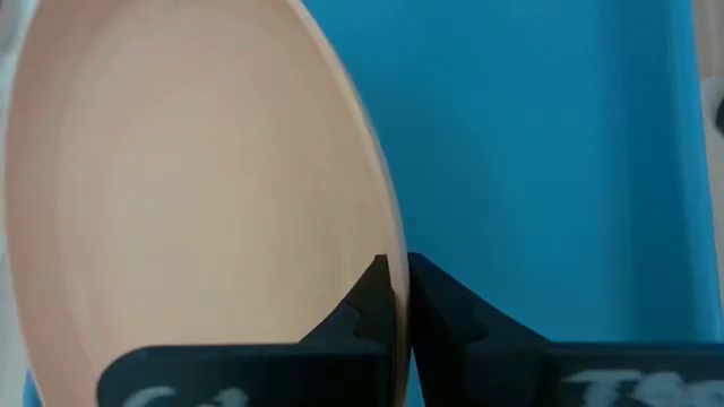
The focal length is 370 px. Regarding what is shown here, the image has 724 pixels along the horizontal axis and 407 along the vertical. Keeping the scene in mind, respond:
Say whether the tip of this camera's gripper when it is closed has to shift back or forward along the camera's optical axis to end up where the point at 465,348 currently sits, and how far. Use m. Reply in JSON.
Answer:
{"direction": "back", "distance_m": 0.052}

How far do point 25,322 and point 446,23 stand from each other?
0.253 metres

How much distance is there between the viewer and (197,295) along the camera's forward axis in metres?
0.148

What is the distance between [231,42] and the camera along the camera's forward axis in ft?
0.419

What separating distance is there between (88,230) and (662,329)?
9.92 inches

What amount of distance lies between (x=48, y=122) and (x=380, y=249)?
0.162 meters

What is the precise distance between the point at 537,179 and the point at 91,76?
209mm

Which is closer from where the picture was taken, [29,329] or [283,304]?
[283,304]

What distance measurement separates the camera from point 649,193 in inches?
6.46

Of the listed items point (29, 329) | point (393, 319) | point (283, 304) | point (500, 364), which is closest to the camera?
point (500, 364)

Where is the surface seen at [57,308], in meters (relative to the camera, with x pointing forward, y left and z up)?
(0.161, 0.137, -0.045)

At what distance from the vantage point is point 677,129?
0.159 m

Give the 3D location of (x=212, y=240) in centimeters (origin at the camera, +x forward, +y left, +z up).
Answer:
(14.5, 6.1, -1.3)

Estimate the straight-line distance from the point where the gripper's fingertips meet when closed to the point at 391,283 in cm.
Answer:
2.5

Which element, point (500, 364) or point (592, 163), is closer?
point (500, 364)

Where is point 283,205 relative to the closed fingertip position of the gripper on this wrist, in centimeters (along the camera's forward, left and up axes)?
(2.0, 3.9, 2.0)

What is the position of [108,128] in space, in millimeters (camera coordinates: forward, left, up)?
(158, 112, 34)

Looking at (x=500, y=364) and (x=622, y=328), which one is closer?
(x=500, y=364)

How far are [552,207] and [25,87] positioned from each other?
0.798ft

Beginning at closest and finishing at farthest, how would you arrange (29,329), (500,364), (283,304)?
(500,364), (283,304), (29,329)

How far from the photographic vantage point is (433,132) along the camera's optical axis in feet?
0.656

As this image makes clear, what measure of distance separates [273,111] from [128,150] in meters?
0.078

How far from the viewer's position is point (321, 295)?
0.406 feet

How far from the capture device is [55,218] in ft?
0.542

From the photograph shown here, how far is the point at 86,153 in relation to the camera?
0.163m

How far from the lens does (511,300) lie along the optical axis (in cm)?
17.4

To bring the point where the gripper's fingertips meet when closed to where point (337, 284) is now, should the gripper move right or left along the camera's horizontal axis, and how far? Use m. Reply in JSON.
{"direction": "left", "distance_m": 0.019}
